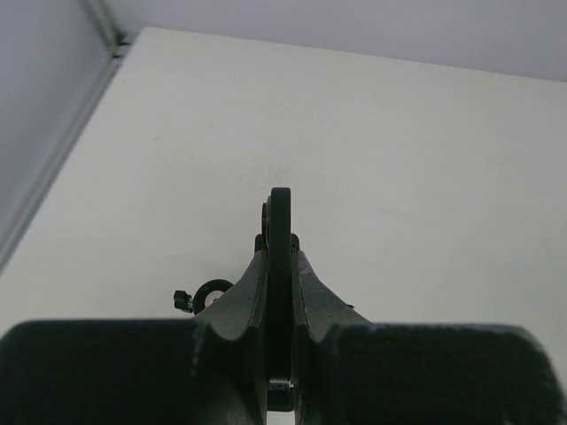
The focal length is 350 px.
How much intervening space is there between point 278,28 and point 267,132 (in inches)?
6.89

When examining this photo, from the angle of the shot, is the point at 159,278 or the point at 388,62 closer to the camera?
the point at 159,278

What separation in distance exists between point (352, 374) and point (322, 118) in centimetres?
45.6

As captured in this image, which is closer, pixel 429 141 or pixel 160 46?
pixel 429 141

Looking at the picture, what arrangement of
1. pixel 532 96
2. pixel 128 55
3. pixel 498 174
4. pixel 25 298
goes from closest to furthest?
1. pixel 25 298
2. pixel 498 174
3. pixel 532 96
4. pixel 128 55

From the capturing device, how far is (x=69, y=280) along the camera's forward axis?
1.243 ft

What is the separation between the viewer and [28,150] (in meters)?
0.460

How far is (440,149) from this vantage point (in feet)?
1.425

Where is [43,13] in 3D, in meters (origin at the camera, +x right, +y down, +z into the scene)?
(-0.308, -0.260, 0.439)

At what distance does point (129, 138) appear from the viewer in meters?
0.459

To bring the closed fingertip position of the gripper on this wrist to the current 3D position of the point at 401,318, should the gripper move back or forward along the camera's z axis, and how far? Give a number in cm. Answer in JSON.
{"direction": "forward", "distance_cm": 19.9}

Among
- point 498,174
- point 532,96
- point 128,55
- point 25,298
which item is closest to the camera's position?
point 25,298

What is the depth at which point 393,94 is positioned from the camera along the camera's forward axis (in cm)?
47.5

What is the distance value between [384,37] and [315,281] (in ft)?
1.578

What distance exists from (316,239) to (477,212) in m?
0.188

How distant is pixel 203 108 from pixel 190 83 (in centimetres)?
5.3

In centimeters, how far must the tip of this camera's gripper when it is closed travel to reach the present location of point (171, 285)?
25.9

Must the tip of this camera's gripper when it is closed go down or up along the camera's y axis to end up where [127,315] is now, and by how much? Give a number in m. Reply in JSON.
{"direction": "down", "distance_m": 0.085}

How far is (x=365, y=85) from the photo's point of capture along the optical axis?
484 mm

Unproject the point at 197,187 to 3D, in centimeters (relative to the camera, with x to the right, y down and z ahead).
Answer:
(-10.7, -3.7, 42.3)

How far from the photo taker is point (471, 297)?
354mm

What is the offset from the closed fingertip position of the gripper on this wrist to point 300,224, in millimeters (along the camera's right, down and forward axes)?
(19, -10, 247)

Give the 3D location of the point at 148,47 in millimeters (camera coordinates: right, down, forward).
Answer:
(-213, -265, 535)

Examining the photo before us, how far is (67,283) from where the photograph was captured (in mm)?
377

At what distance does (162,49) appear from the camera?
1.745ft

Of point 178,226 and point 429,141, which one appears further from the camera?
point 429,141

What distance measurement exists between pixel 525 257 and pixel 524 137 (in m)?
0.165
